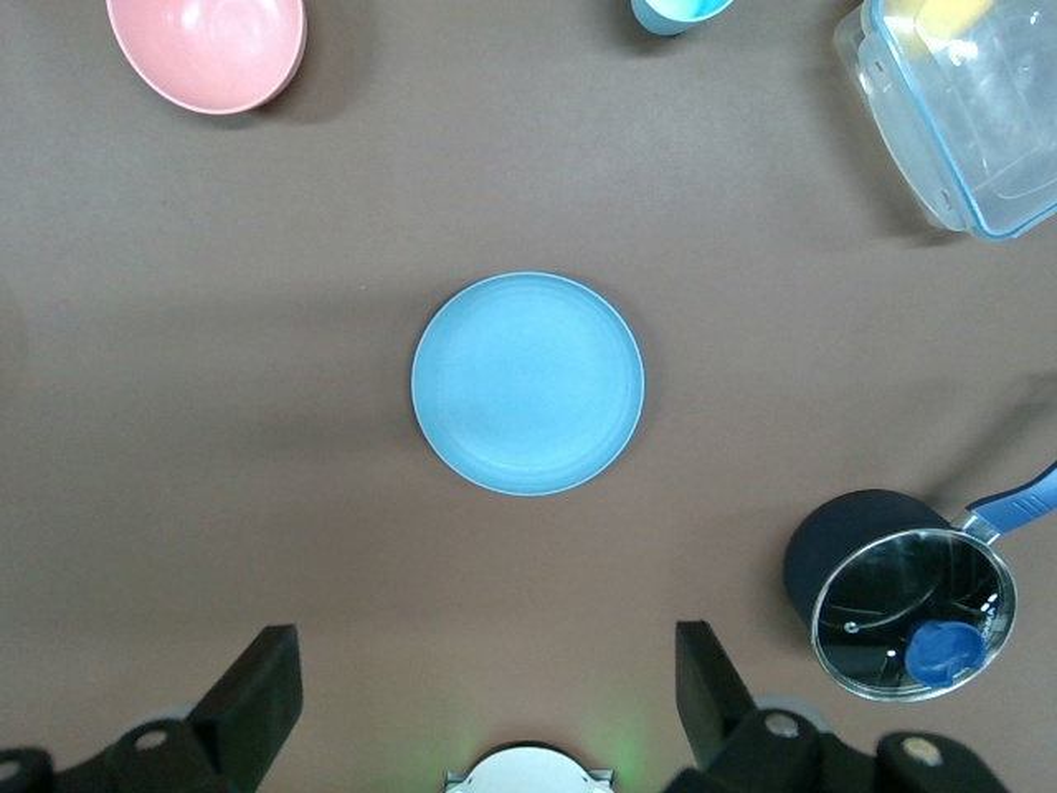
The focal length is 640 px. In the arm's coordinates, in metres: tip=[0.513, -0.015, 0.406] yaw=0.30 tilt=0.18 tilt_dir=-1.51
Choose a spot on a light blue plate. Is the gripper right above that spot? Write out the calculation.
Light blue plate: pixel (526, 385)
Going straight down, the gripper lands at: (534, 333)
Offset right in the picture ≈ -0.008 m
Offset up in the picture ≈ -0.048 m
Picture right, in the arm's axes = (cos(yaw), sin(yaw)) = (cos(0.30), sin(0.30)) = (0.955, 0.296)
Picture up, in the arm's axes = (-sin(yaw), cos(yaw)) = (-0.296, 0.955)
Move = offset right × picture right + offset up × picture up = -0.008 × (0.955, 0.296) + (-0.048) × (-0.296, 0.955) = (0.007, -0.048) m
Goal = tip + move = (0.513, -0.015) + (0.007, -0.048) = (0.520, -0.063) m
Length of the move = √(0.007² + (-0.048)²) = 0.049 m
Lined up (within 0.02 m)? 0.049 ≥ 0.02, so no
